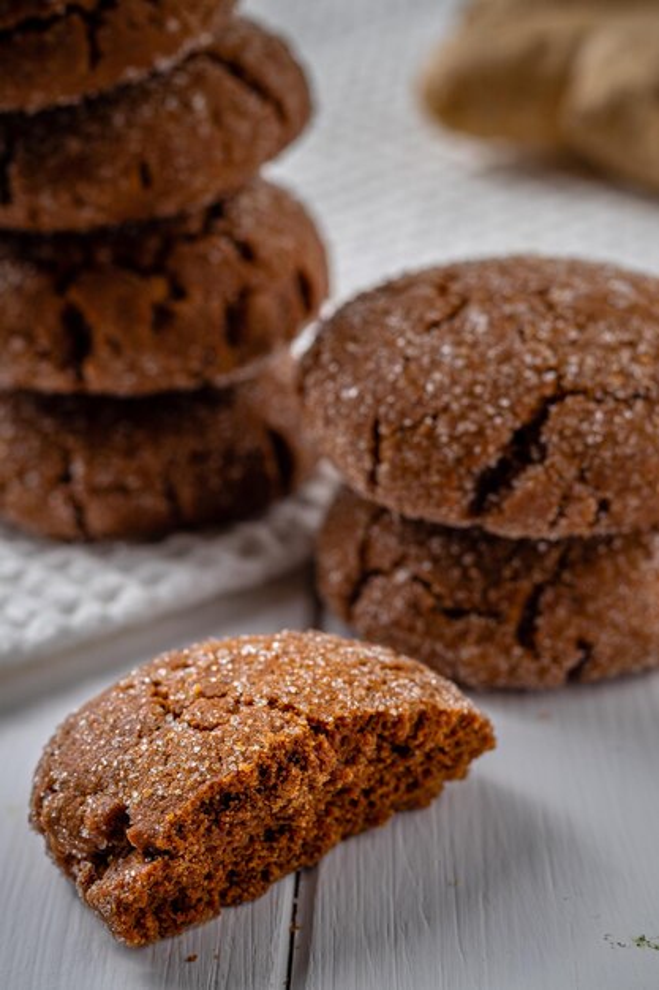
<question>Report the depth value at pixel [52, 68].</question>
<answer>30.3 cm.</answer>
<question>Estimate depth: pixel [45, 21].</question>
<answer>30.4 cm.</answer>
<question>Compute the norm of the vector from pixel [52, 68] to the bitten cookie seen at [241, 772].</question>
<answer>10.9 cm.</answer>
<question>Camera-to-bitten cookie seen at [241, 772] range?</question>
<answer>26.6 cm.</answer>
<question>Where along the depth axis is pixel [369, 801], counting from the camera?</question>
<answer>28.6 cm.</answer>
